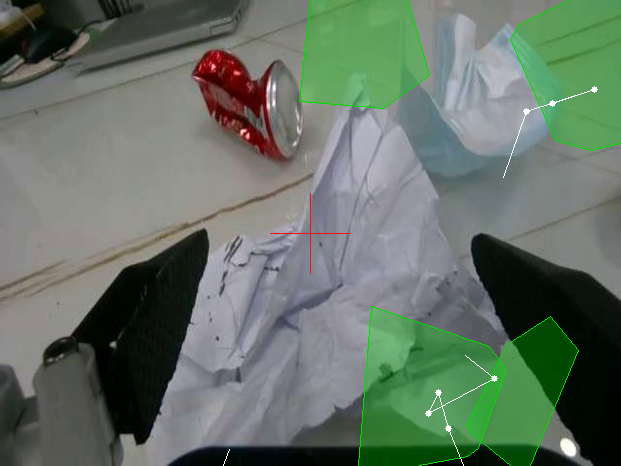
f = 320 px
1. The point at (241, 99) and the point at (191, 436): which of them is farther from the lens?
The point at (241, 99)
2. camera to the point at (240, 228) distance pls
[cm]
23.7 cm
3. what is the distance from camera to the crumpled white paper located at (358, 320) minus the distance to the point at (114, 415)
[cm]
5.6 cm
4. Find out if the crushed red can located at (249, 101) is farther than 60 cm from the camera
No
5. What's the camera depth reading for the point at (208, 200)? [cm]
26.5 cm
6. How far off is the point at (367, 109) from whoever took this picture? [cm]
15.2 cm
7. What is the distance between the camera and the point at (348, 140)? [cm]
15.3 cm
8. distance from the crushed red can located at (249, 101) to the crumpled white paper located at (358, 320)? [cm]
17.5 cm
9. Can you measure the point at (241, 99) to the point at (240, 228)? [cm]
8.3 cm
